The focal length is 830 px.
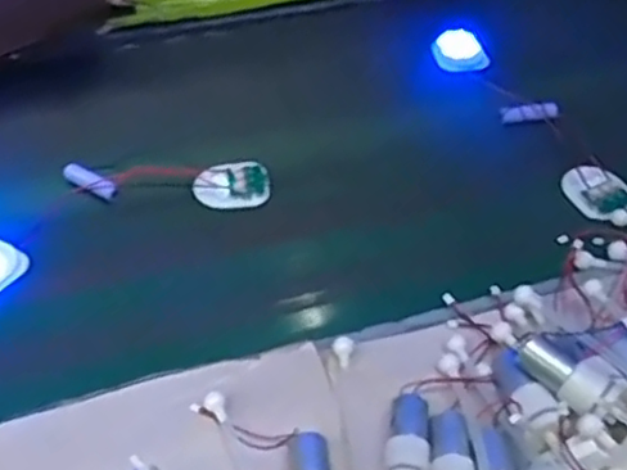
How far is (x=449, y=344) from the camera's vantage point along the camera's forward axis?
1.808 ft

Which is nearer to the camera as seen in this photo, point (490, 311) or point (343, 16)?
point (490, 311)

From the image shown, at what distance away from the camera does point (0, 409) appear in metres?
0.627

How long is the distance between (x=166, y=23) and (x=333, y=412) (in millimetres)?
467

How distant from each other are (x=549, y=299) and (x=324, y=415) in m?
0.180

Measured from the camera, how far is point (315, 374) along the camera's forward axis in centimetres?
54.2

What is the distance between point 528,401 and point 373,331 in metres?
0.126

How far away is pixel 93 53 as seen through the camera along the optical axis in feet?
2.621

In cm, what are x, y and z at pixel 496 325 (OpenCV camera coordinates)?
(12.1, 6.0, 54.6)

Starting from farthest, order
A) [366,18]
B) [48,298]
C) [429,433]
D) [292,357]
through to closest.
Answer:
1. [366,18]
2. [48,298]
3. [292,357]
4. [429,433]

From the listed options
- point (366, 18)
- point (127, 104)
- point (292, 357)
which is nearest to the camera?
point (292, 357)

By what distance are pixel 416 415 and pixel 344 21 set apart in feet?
1.590

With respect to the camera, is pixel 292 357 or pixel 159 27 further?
pixel 159 27

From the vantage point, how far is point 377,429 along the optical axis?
51.7 cm

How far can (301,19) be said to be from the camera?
2.770 ft

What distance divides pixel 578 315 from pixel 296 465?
0.708 feet

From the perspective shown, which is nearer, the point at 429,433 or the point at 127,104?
the point at 429,433

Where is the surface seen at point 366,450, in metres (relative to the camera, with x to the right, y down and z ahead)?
(0.033, 0.132, 0.511)

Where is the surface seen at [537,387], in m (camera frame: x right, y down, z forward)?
(0.129, 0.088, 0.474)

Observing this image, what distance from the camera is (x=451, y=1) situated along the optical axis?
2.808ft

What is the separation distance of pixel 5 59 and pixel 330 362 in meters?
0.464

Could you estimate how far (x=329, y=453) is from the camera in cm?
50.1

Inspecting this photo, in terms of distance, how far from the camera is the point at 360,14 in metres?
0.852
